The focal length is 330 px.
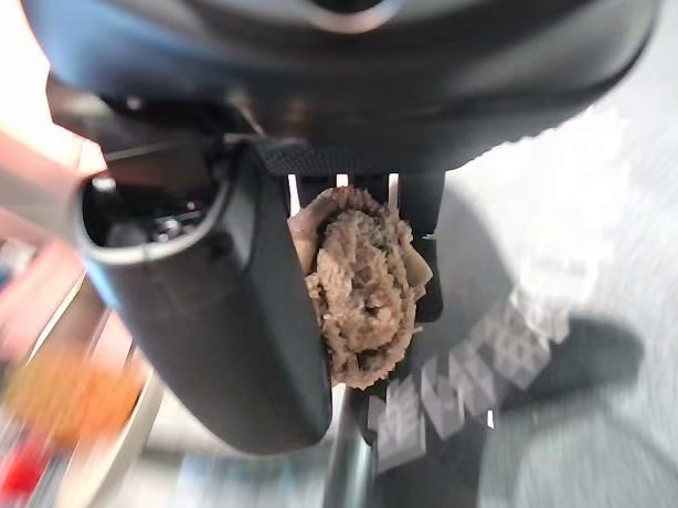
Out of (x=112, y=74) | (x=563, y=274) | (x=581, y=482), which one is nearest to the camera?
(x=112, y=74)

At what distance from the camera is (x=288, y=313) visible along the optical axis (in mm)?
72

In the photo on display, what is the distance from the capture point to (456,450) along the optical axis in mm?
124

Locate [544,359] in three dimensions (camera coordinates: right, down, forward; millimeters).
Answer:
(74, 38, 118)

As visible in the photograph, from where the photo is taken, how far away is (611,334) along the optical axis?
10.9 cm

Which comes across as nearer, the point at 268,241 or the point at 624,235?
the point at 268,241

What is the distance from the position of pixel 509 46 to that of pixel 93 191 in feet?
0.227

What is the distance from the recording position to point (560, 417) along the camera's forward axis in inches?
4.26

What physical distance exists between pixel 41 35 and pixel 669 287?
0.527 ft

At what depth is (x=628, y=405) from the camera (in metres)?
0.098

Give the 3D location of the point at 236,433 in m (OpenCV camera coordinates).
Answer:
(-0.026, 0.046, 0.083)

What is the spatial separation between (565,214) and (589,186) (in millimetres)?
15

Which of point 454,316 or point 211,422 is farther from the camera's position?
point 454,316

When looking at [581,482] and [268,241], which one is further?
[581,482]

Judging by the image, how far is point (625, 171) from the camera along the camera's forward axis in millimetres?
130

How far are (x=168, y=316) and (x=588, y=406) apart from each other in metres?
0.125

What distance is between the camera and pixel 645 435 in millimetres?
92

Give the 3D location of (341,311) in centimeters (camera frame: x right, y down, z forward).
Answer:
(0.1, 1.5, 8.6)

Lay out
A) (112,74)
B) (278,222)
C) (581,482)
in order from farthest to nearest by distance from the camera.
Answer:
(581,482)
(278,222)
(112,74)

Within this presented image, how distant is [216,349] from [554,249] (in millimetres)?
132

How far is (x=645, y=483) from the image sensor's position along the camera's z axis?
88mm

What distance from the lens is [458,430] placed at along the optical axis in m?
0.126

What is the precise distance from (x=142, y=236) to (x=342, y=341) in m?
0.054
